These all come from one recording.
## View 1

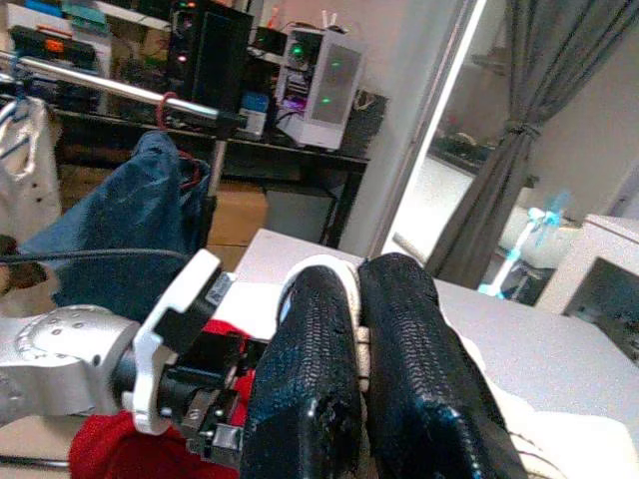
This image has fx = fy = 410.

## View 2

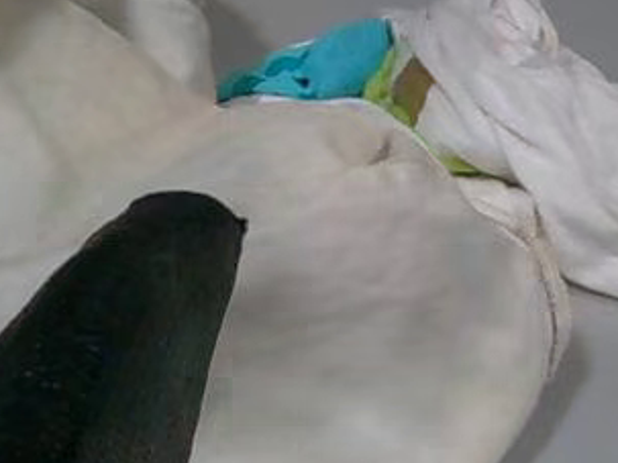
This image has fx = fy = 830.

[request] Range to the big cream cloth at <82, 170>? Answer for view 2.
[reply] Approx. 0.226 m
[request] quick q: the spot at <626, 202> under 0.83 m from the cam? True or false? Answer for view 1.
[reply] False
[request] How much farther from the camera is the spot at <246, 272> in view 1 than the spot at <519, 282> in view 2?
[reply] 0.412 m
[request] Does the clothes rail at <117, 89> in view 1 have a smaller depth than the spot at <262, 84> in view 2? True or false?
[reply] False
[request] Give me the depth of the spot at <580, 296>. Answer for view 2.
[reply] Approx. 0.292 m
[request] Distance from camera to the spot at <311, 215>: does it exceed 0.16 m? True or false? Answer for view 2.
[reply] True
